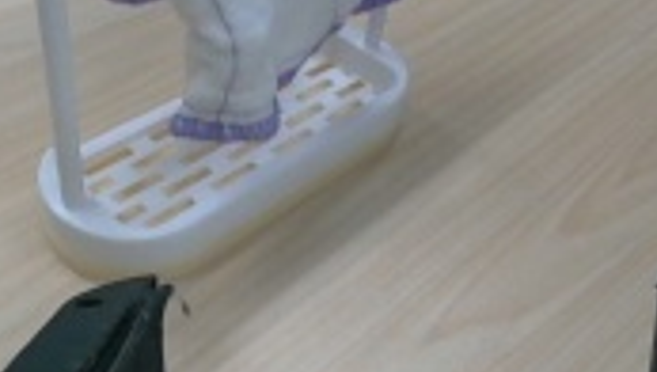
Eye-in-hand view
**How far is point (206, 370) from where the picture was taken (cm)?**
26.6 centimetres.

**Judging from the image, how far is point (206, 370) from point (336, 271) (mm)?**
64 millimetres.

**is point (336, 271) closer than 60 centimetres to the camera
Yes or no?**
Yes.

